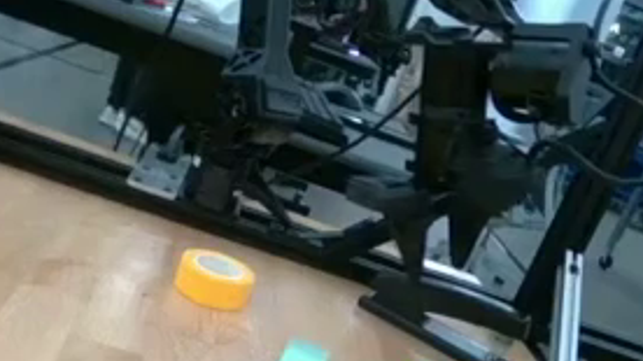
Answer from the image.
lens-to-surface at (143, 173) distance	77.7 cm
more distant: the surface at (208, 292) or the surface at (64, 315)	The surface at (208, 292)
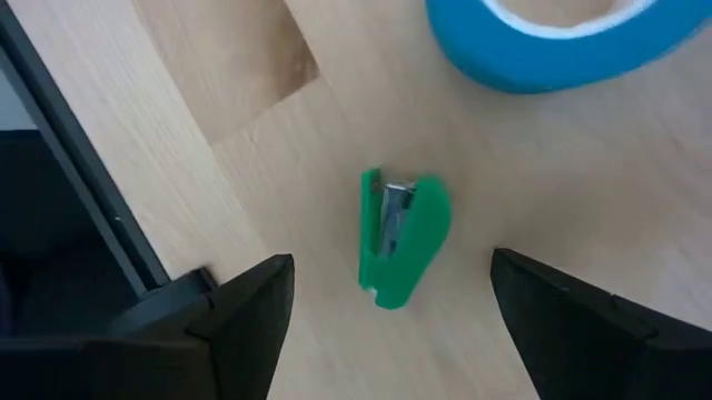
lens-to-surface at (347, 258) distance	12.1 cm
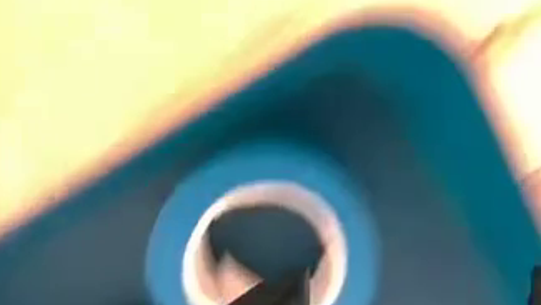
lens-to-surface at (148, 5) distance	15.6 cm
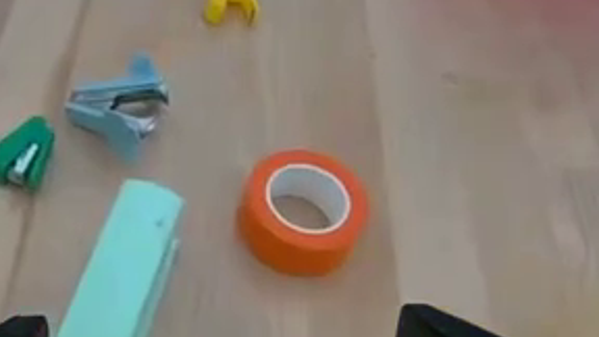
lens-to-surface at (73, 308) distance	24.5 cm
